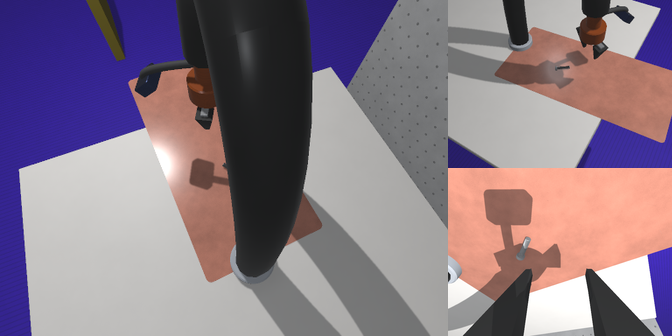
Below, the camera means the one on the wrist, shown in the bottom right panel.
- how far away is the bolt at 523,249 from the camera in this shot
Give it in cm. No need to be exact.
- 24 cm
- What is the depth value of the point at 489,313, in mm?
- 87 mm
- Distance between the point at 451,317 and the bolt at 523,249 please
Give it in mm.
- 453 mm
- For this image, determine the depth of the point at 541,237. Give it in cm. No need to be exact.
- 24 cm
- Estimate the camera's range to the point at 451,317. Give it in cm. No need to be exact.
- 47 cm
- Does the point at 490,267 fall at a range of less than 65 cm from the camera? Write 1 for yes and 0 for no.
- 1
